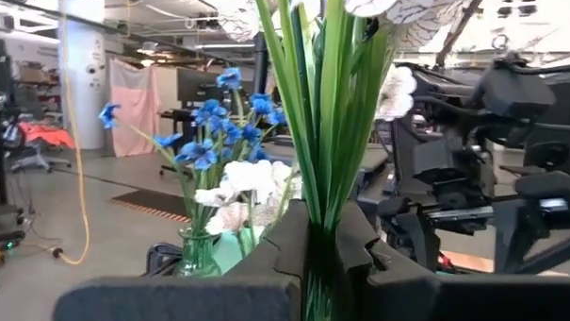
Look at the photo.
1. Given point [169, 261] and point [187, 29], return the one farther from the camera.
point [187, 29]
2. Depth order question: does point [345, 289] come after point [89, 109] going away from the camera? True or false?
false
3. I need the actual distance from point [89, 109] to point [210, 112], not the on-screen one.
216.0 in
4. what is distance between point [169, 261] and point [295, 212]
20.4 in
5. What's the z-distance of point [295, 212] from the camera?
3.7 in
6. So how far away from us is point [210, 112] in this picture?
15.2 in
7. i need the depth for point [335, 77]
3.3 in
